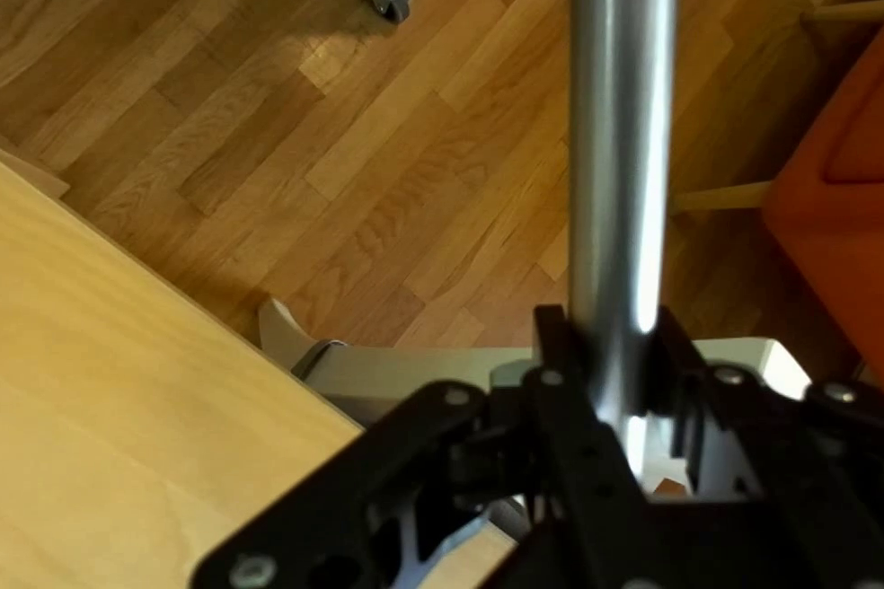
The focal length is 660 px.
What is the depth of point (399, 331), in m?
1.056
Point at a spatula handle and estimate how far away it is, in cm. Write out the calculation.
Pixel: (623, 168)
Edges: (570, 186), (668, 187)
Size in the image = √((668 − 570)² + (187 − 186)²) = 98 px
Actual size ≈ 2.1 cm
Depth = focal length × actual size ÷ size in the image = 660 × 2.1 ÷ 98 = 14.1 cm
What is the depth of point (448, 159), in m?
1.083
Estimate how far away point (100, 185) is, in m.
0.872
